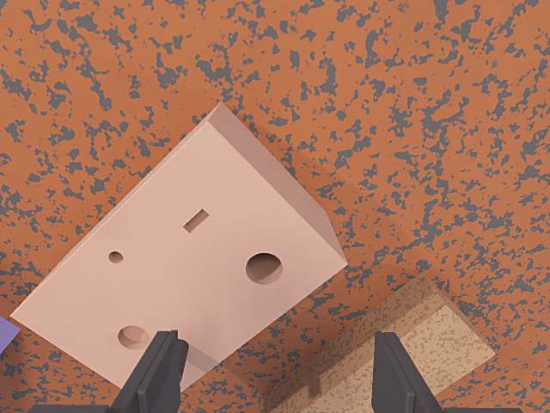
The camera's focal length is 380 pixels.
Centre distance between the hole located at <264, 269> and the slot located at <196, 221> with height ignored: 35 mm
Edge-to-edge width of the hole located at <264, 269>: 16 mm
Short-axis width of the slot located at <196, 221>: 4 mm
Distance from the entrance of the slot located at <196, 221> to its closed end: 5 mm
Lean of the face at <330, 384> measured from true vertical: 1 deg
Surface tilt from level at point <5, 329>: 90 deg
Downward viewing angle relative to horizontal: 67 deg
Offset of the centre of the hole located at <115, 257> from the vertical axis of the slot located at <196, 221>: 38 mm
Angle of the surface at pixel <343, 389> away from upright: 89 deg
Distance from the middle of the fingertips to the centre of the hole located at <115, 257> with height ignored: 64 mm
